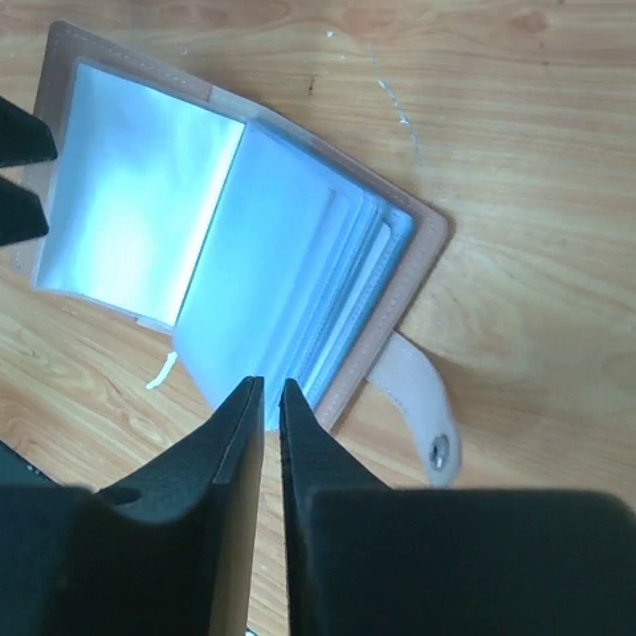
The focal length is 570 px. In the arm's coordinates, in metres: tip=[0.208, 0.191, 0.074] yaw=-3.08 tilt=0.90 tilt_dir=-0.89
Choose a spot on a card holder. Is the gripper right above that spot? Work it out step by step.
Card holder: pixel (345, 347)
Going straight down, the gripper lands at: (378, 346)
Error right in the image: about -0.010 m
Error up in the image: about 0.000 m
Image right, in the arm's axes = (cos(yaw), sin(yaw)) = (cos(-3.08), sin(-3.08)) = (-0.998, -0.062)
Image up, in the arm's axes = (-sin(yaw), cos(yaw)) = (0.062, -0.998)
Move = error right * image right + error up * image up = -0.010 * (-0.998, -0.062) + 0.000 * (0.062, -0.998) = (0.010, 0.001) m
Goal = tip + move = (0.208, 0.191) + (0.010, 0.001) = (0.218, 0.192) m
Distance to move = sqrt(0.010^2 + 0.001^2) = 0.010 m
Lined up (within 0.02 m)? 0.010 < 0.02, so yes
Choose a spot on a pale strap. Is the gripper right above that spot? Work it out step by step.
Pale strap: pixel (403, 374)
Going straight down, the gripper lands at: (378, 346)
Error right in the image: about 0.010 m
Error up in the image: about -0.008 m
Image right, in the arm's axes = (cos(yaw), sin(yaw)) = (cos(-3.08), sin(-3.08)) = (-0.998, -0.062)
Image up, in the arm's axes = (-sin(yaw), cos(yaw)) = (0.062, -0.998)
Move = error right * image right + error up * image up = 0.010 * (-0.998, -0.062) + (-0.008) * (0.062, -0.998) = (-0.010, 0.007) m
Goal = tip + move = (0.208, 0.191) + (-0.010, 0.007) = (0.198, 0.198) m
Distance to move = sqrt((-0.010)^2 + 0.007^2) = 0.012 m
Lined up (within 0.02 m)? 0.012 < 0.02, so yes
